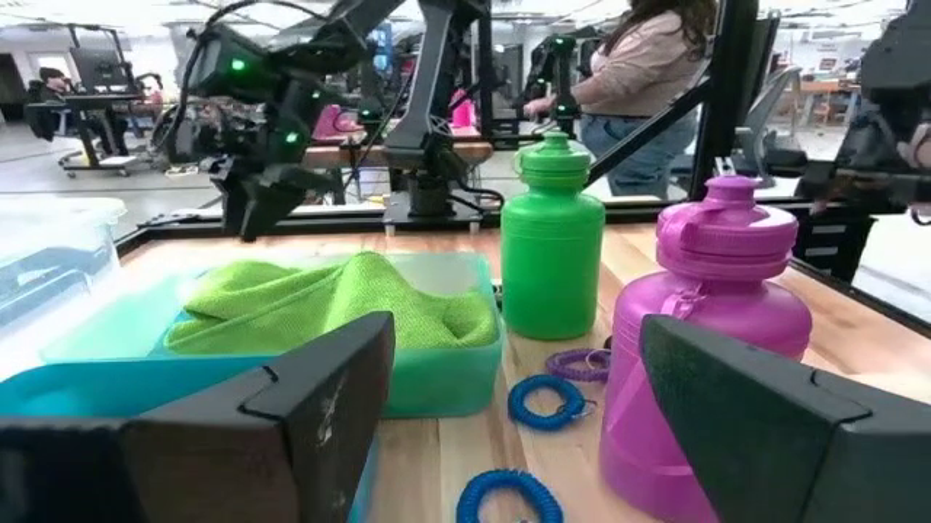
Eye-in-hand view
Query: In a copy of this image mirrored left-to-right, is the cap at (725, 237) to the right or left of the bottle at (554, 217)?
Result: Left.
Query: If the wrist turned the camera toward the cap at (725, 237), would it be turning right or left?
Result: Right.
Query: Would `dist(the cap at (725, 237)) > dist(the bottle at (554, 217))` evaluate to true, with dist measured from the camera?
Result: No.
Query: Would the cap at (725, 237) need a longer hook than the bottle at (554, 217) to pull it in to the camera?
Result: No.
